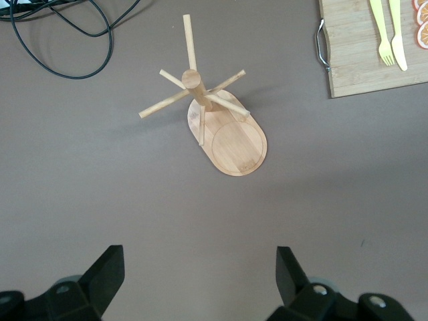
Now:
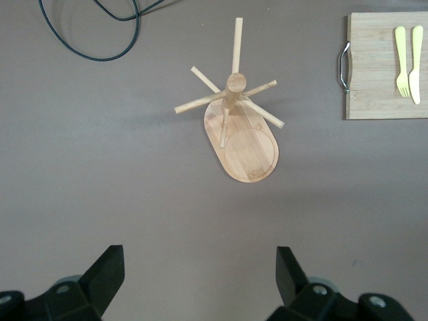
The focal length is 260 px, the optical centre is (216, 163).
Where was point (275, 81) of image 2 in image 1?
[243, 71]
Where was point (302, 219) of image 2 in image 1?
[301, 205]
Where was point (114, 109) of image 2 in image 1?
[101, 123]
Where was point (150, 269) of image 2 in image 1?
[158, 272]
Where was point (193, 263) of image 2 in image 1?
[198, 262]
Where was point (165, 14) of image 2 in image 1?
[136, 23]
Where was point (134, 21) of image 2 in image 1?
[107, 34]
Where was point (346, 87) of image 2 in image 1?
[327, 65]
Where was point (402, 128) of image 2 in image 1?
[393, 98]
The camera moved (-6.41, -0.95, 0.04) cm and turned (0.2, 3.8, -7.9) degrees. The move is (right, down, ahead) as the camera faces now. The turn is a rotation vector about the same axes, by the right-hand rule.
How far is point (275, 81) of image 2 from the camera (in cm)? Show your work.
In image 1: (243, 71)
Lens distortion: small
With the camera's turn undone = (243, 71) rotated by (-0.2, -3.8, 7.9) degrees = (238, 76)
Parallax in x = 238 - 275 = -37 px
Pixels from centre = 238 - 216 = 22 px
Depth = (focal length * move right - pixels from centre * move ahead) / parallax = (260 * (-6.41) - 22 * 0.04) / (-37) = (-1666.6 - 0.88) / (-37) = -1667.48 / (-37) = 45.1 cm
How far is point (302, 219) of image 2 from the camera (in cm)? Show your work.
In image 1: (301, 205)
Lens distortion: small
With the camera's turn undone = (301, 205) rotated by (-0.2, -3.8, 7.9) degrees = (276, 215)
Parallax in x = 276 - 302 = -26 px
Pixels from centre = 276 - 216 = 60 px
Depth = (focal length * move right - pixels from centre * move ahead) / parallax = (260 * (-6.41) - 60 * 0.04) / (-26) = (-1666.6 - 2.4) / (-26) = -1669 / (-26) = 64.2 cm
